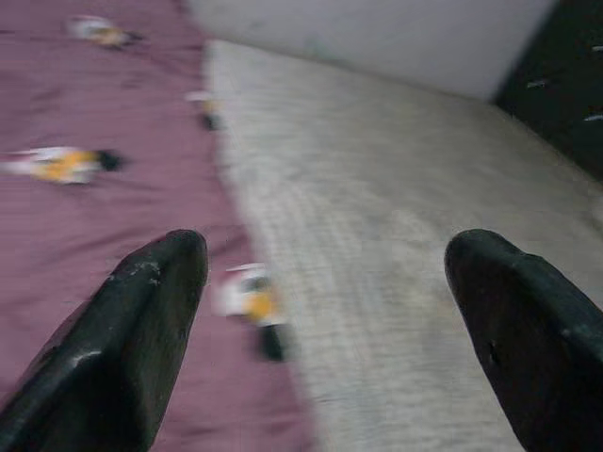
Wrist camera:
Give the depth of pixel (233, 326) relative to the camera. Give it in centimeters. 42.5 centimeters
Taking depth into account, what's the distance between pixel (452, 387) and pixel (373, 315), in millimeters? 131 millimeters
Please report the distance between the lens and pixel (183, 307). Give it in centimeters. 8.5 centimeters
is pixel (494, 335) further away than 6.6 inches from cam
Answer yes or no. no
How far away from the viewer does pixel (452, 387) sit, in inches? 19.0 inches
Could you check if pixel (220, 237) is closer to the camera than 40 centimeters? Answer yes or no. no
